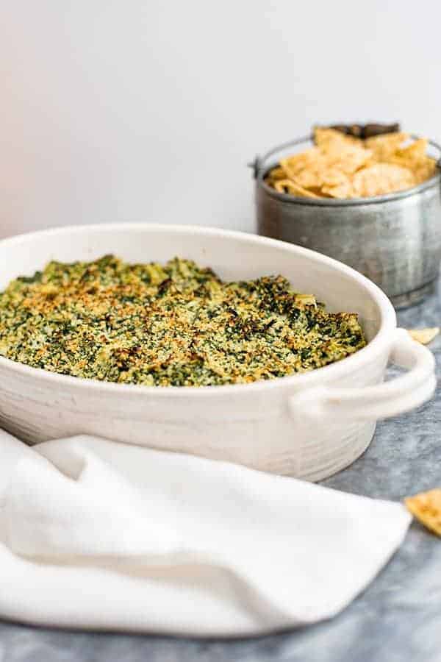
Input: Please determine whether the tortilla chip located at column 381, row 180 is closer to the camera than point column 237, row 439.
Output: no
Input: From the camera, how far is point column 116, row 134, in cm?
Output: 151.3 cm
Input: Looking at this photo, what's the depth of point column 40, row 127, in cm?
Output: 150.3 cm
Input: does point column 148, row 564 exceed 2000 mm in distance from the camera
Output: no
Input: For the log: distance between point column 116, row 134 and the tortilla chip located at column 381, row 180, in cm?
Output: 32.9 cm
